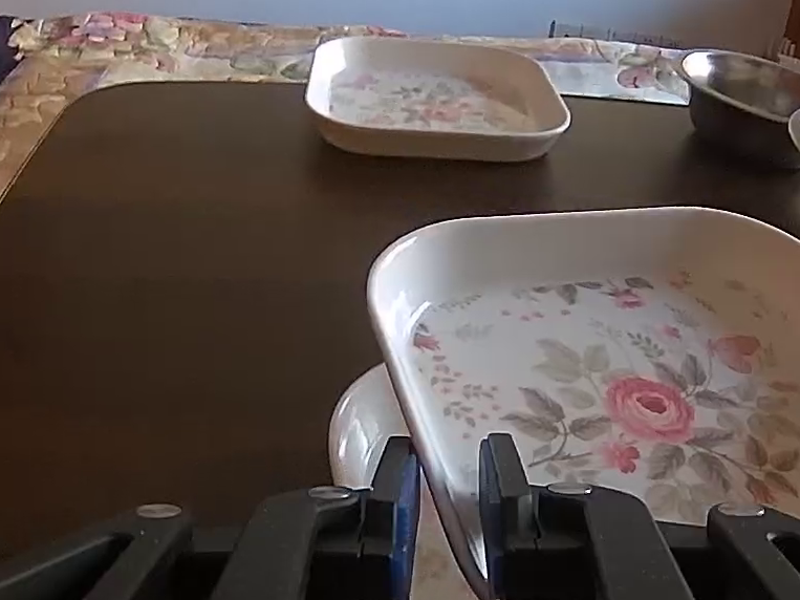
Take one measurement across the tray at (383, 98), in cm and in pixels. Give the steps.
Real span ≈ 14.7 cm
Edge pixels: (305, 92), (564, 105)
Apparent span = sqrt((564 - 305)^2 + (105 - 92)^2) = 259 px
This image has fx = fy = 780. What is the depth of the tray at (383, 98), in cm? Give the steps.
Distance = focal length * real span / apparent span = 780 * 14.7 / 259 = 44.3 cm
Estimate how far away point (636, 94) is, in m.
1.288
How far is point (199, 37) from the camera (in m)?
1.271
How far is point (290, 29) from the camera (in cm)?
136.2
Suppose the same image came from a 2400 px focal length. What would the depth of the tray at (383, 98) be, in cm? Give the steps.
Distance = focal length * real span / apparent span = 2400 * 14.7 / 259 = 136.2 cm
